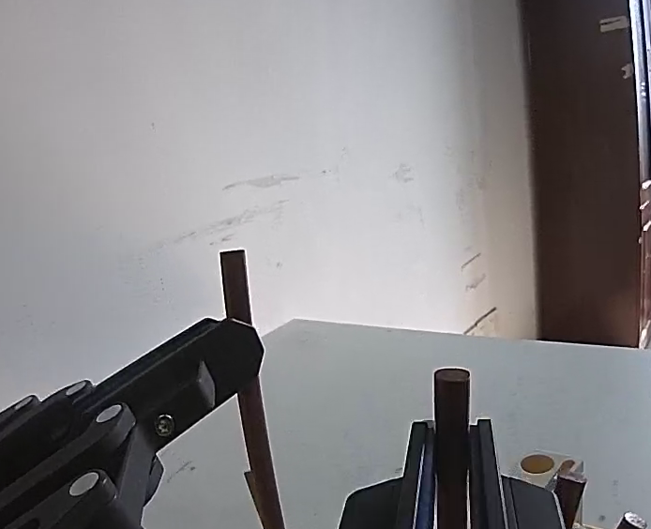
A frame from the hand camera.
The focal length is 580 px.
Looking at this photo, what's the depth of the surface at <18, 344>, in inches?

30.1

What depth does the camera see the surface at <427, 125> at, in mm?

1575

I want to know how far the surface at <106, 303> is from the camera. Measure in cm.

88.4

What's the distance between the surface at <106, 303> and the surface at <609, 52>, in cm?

186.1

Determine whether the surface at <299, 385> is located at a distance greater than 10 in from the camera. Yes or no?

yes

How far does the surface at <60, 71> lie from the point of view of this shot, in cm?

79.3

